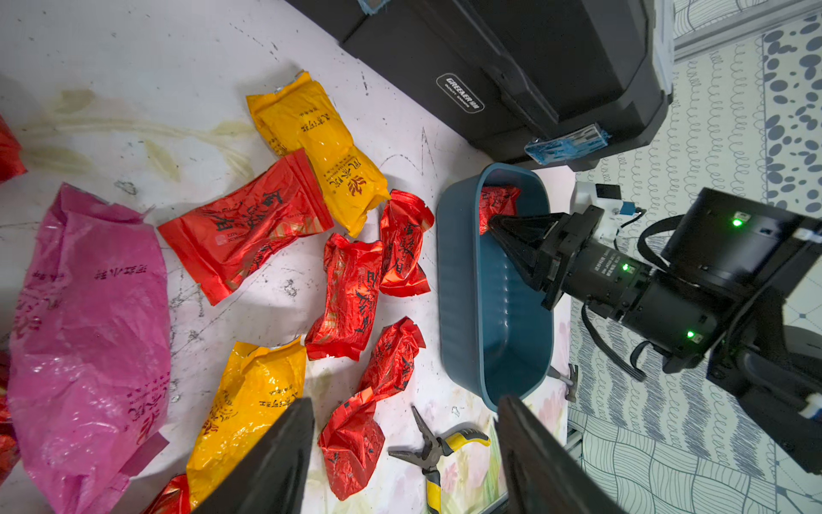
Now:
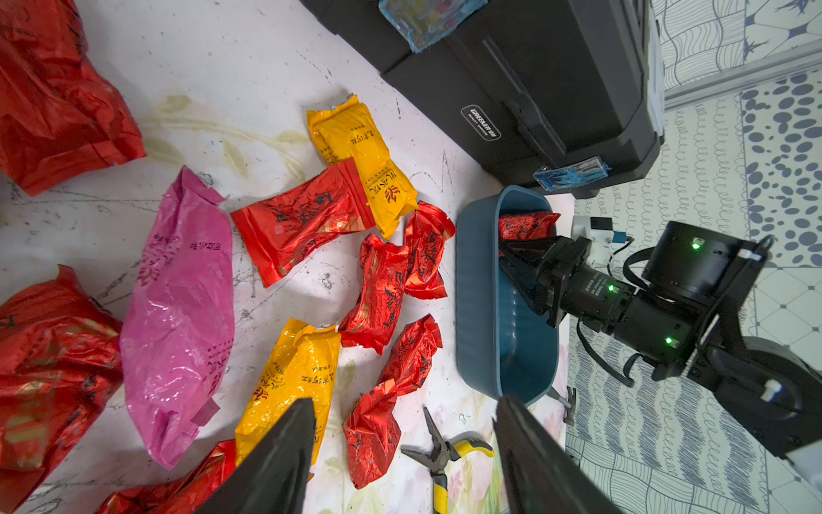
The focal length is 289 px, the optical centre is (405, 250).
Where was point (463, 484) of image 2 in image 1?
[459, 475]
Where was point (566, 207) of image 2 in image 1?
[564, 178]
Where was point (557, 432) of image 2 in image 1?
[559, 410]
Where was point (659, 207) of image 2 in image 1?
[668, 171]
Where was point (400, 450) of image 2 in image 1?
[386, 453]
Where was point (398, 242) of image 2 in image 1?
[373, 236]
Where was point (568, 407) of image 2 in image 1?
[570, 384]
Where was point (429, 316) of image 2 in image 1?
[407, 318]
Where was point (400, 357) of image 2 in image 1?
[377, 364]
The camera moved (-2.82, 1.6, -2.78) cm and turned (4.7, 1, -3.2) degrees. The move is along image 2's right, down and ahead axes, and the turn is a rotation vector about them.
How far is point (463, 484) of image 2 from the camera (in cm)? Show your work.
Same point in image 1: (459, 475)
Lens distortion: small, but non-square pixels can throw off triangulation
Depth by eye: about 36.1 cm
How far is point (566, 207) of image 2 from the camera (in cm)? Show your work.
Same point in image 1: (564, 178)
Lens distortion: small
Without the rotation = (564, 178) rotated by (-4.7, -1, 3.2) degrees = (558, 212)
Shift in x = 558 - 566 = -8 px, too small to triangulate
Depth by eye: about 62.8 cm
